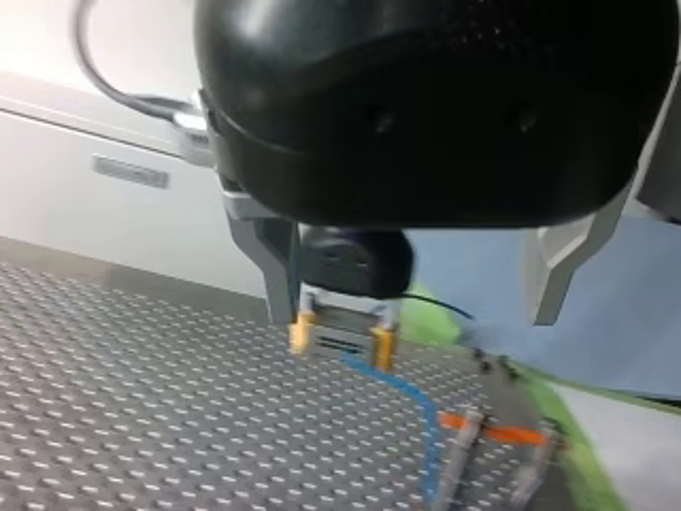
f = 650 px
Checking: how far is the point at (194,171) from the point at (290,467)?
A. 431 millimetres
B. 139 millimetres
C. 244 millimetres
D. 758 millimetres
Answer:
D
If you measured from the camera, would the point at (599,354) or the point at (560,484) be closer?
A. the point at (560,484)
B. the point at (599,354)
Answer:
A
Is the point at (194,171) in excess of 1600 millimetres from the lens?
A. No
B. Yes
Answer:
A
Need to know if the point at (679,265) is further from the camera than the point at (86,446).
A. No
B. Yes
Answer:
B
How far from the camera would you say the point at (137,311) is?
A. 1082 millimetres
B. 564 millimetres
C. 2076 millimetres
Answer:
B
